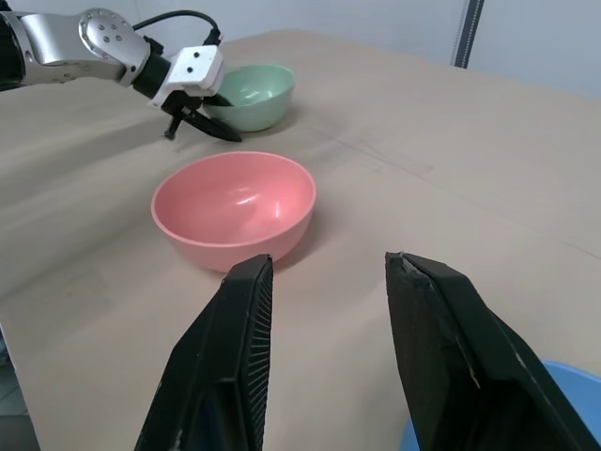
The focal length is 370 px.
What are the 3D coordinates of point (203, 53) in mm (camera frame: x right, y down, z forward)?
(-93, -176, 376)

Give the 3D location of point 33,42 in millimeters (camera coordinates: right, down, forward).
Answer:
(-224, -157, 314)

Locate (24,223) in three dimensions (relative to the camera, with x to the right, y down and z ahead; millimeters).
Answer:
(-267, -2, 363)

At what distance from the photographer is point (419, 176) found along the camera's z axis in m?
0.41

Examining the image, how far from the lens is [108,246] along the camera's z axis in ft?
1.10

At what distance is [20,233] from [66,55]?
171 millimetres

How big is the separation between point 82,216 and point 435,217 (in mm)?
350

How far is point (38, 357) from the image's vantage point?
25.3 cm

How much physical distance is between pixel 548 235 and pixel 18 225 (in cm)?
50.8

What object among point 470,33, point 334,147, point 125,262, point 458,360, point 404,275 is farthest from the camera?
point 470,33

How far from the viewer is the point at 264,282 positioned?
81 millimetres

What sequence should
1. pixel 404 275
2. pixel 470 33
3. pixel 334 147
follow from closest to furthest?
pixel 404 275, pixel 334 147, pixel 470 33

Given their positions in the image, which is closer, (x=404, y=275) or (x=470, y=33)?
(x=404, y=275)

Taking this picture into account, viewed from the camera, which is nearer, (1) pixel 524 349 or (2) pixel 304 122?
(1) pixel 524 349

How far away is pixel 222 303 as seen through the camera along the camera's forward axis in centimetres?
7.1

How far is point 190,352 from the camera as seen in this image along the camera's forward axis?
62 mm

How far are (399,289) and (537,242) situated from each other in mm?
314

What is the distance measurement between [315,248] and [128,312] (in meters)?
0.16

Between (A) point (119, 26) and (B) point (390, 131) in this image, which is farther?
(B) point (390, 131)

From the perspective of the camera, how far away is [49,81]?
34.0cm

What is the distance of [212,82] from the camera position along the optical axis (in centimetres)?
37.7

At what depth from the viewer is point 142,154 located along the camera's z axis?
0.45 metres

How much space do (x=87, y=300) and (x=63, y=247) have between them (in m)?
0.08
